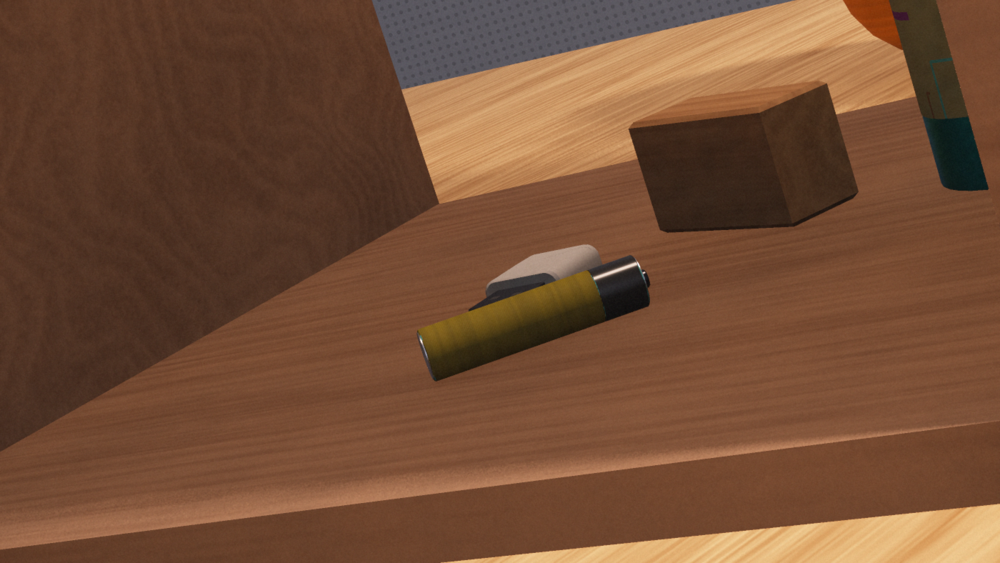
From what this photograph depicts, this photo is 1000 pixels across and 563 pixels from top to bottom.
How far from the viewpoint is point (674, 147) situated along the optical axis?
446mm

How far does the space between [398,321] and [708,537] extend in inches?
6.96

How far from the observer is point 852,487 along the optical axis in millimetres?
282

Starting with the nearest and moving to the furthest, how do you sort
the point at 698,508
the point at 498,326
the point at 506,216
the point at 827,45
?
the point at 698,508 → the point at 498,326 → the point at 506,216 → the point at 827,45

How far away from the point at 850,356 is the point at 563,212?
21.8 centimetres

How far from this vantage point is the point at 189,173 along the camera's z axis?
52.9 centimetres

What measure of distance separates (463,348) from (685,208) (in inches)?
3.32

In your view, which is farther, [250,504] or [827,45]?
[827,45]

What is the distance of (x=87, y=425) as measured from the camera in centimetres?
46.0

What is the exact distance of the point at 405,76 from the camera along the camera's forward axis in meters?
3.818

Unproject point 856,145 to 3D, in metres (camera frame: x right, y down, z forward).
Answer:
(0.085, -0.032, 0.492)

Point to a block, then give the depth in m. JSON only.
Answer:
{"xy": [745, 159], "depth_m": 0.428}

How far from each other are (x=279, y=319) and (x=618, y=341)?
6.12 inches

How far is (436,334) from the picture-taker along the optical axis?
0.388 meters

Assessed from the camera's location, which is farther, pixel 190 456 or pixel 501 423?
pixel 190 456

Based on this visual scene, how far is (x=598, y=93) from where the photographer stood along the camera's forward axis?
0.861 metres

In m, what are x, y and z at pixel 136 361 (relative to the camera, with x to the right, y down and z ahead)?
(-0.088, 0.020, 0.502)

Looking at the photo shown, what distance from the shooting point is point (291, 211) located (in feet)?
1.839
